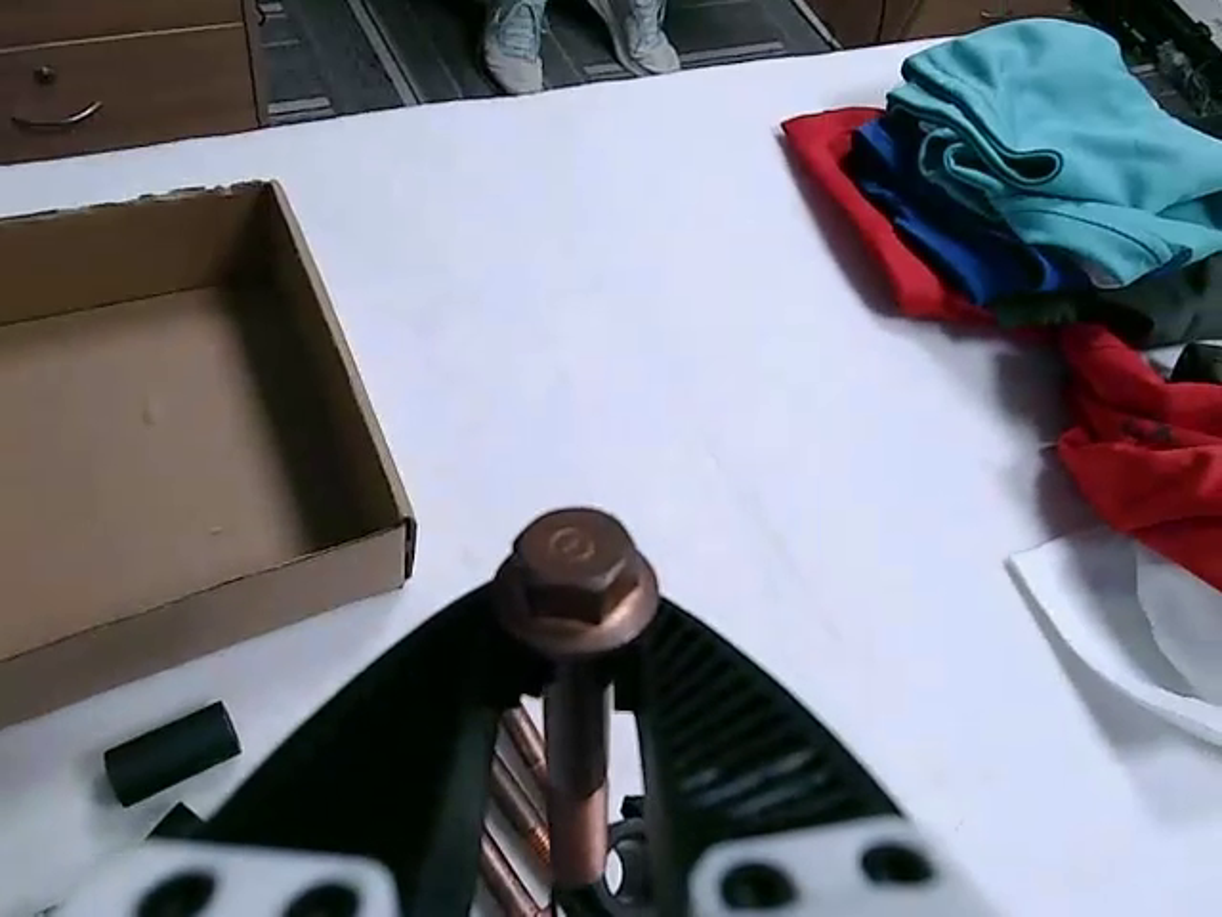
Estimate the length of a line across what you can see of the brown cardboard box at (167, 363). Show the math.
Actual size ≈ 16.5 cm
Edges: (142, 200), (211, 649)
Size in the image = √((211 − 142)² + (649 − 200)²) = 454 px
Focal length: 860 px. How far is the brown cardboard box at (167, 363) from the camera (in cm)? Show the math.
Depth = focal length × actual size ÷ size in the image = 860 × 16.5 ÷ 454 = 31.3 cm
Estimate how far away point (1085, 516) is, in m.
0.403
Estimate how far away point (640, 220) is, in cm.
43.8
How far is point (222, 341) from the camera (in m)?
0.349
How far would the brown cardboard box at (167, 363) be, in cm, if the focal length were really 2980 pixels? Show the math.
Depth = focal length × actual size ÷ size in the image = 2980 × 16.5 ÷ 454 = 108.3 cm
